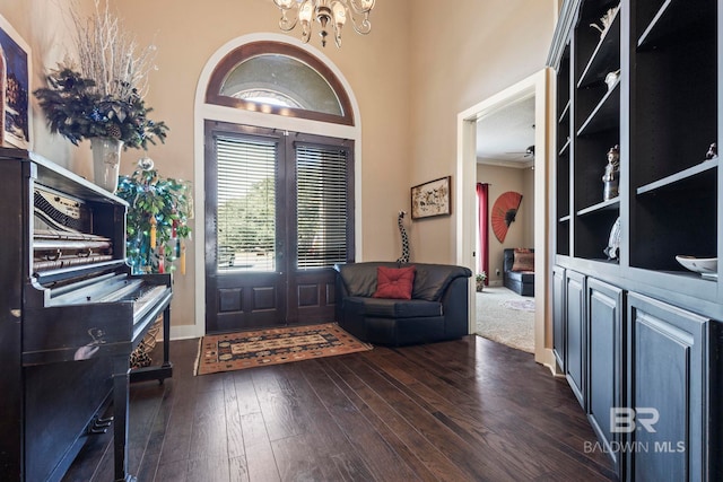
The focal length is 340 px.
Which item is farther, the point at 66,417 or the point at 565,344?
the point at 565,344

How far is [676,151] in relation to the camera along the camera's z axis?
1.33 metres

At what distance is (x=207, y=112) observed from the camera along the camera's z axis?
3.98 meters

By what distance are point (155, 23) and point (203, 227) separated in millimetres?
2324

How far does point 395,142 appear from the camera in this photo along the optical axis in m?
5.05

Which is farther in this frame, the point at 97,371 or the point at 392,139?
the point at 392,139

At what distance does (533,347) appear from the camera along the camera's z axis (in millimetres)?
3406

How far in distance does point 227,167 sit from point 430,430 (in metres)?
3.58

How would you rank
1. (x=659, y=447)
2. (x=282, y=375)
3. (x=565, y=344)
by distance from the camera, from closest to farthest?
(x=659, y=447), (x=565, y=344), (x=282, y=375)

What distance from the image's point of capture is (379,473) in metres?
1.57

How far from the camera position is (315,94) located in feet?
15.3

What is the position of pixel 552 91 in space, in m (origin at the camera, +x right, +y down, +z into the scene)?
(1.60, -1.24, 2.84)

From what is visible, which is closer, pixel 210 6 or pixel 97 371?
pixel 97 371

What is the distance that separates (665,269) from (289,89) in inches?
174

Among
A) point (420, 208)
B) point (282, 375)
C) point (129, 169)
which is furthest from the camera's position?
point (420, 208)

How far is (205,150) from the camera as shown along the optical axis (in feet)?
13.1

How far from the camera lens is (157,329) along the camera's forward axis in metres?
3.17

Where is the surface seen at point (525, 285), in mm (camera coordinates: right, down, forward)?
(3211, 861, 6648)

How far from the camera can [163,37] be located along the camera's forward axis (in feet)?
12.5

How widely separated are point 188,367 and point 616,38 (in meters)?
3.69

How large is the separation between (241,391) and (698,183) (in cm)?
271

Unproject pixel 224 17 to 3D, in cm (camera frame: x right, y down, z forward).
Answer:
(-165, -269, 410)

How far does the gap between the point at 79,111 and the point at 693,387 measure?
10.2ft
